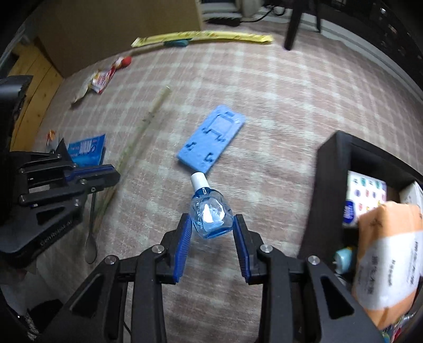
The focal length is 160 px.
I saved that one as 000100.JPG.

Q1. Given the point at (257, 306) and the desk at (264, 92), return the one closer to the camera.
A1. point at (257, 306)

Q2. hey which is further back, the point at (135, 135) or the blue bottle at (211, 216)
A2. point at (135, 135)

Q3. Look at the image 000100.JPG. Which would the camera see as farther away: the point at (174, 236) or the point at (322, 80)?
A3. point at (322, 80)

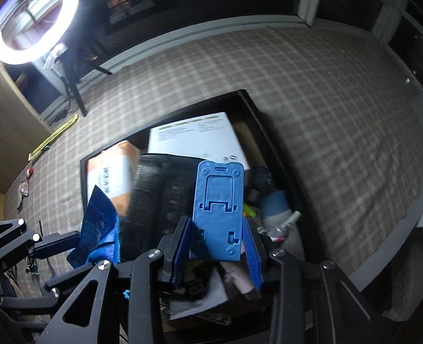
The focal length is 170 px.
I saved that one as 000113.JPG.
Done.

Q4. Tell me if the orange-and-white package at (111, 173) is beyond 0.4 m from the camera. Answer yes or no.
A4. No

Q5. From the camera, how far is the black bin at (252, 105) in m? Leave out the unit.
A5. 0.253

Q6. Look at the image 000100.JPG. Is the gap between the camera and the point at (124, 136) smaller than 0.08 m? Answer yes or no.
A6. No

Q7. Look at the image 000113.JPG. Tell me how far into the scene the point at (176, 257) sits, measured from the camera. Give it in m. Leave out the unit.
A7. 0.076

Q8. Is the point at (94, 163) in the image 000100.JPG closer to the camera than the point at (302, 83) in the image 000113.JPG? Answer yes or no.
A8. Yes

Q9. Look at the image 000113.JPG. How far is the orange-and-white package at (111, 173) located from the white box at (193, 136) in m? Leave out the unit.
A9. 0.122

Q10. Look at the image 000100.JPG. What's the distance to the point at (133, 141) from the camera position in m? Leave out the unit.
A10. 0.187

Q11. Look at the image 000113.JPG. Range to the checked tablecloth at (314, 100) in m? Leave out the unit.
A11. 0.292

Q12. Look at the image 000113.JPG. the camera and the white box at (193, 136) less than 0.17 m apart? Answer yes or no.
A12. No

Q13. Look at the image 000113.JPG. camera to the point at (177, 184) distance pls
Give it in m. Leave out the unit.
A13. 0.179

